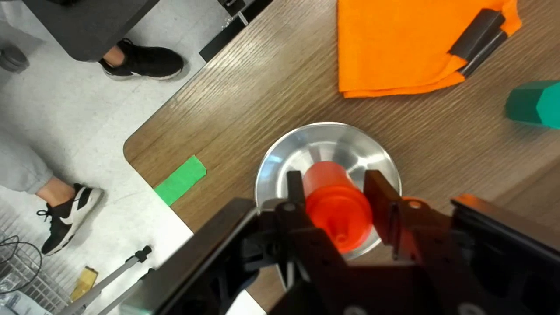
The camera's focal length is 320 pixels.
The surface at column 260, row 17 is at a depth of 30 centimetres.
The surface at column 383, row 149 has a depth from the camera of 30 centimetres.
In the real scene, the surface at column 320, row 84 and the surface at column 121, row 77 are separated by 88 centimetres, point to point.
The distance separating the surface at column 341, row 41 and the surface at column 73, row 136 is roughly 106 centimetres.
